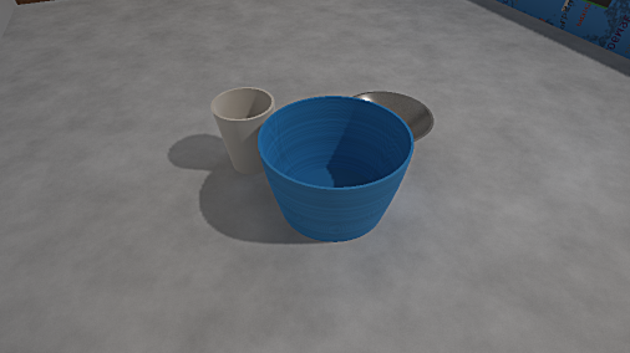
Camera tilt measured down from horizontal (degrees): 42
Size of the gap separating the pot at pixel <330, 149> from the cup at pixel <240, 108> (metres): 0.013
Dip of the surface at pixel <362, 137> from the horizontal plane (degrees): 80
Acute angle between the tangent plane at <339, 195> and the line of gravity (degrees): 3
